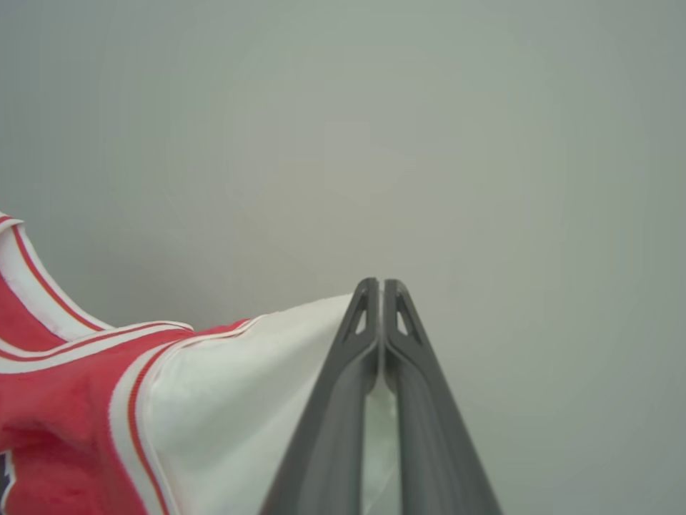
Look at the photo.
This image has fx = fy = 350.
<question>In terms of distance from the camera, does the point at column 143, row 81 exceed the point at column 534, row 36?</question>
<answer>Yep</answer>
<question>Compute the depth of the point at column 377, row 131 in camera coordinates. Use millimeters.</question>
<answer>Roughly 311 mm from the viewpoint.</answer>
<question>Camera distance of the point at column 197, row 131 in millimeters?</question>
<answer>It's roughly 353 mm from the lens.</answer>
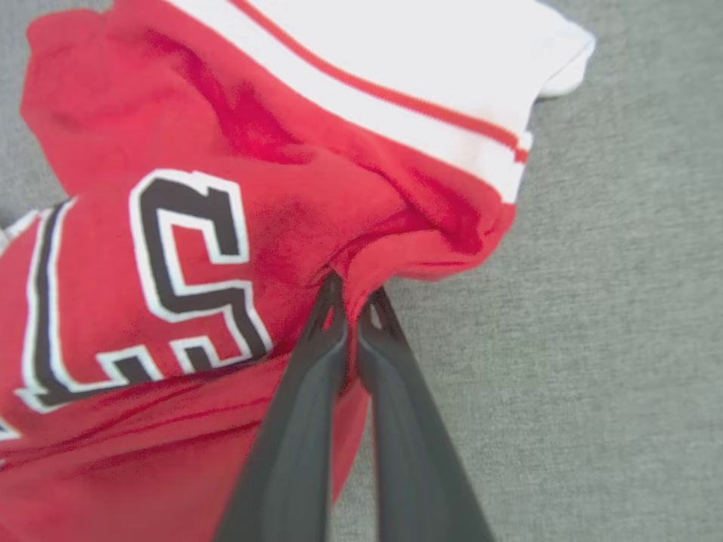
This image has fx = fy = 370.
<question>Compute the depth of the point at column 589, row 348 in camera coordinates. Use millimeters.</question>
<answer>Roughly 122 mm from the viewpoint.</answer>
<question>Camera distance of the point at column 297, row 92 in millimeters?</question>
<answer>It's roughly 105 mm from the lens.</answer>
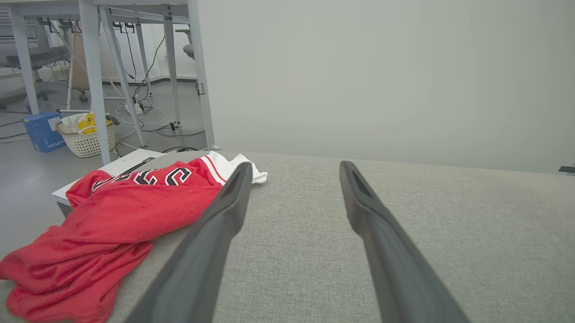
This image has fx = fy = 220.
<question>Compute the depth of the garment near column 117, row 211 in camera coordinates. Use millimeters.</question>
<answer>Roughly 234 mm from the viewpoint.</answer>
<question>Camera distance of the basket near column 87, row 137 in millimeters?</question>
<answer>It's roughly 1111 mm from the lens.</answer>
